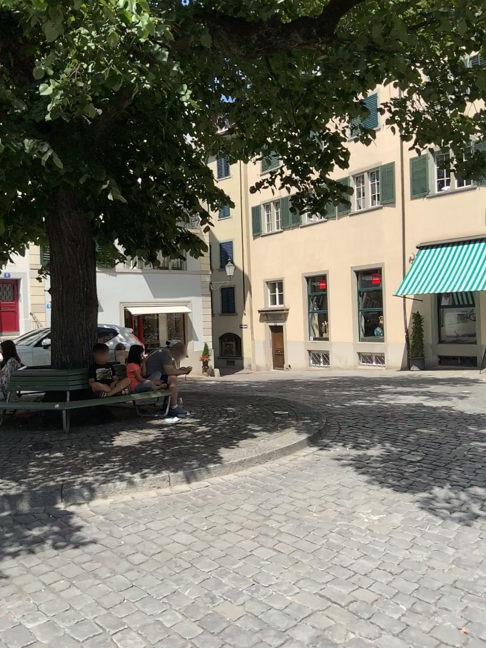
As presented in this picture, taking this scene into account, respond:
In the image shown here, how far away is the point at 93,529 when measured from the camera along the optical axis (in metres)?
3.62

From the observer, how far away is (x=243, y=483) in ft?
14.4

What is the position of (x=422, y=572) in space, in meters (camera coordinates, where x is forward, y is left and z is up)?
(2.99, -0.99, -1.38)

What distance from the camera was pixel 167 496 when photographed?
414cm

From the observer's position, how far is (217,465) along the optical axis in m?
4.88

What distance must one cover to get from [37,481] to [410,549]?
304 cm

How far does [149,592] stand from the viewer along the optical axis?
2818 mm

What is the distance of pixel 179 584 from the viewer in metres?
2.88

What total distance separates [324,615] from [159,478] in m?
2.22

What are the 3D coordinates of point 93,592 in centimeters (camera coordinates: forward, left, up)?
(283, 79, -142)

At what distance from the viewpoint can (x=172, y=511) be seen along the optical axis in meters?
3.85

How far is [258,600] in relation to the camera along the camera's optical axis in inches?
107

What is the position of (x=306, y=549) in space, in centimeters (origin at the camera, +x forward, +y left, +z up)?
(325, -38, -137)

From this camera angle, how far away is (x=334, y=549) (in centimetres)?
325
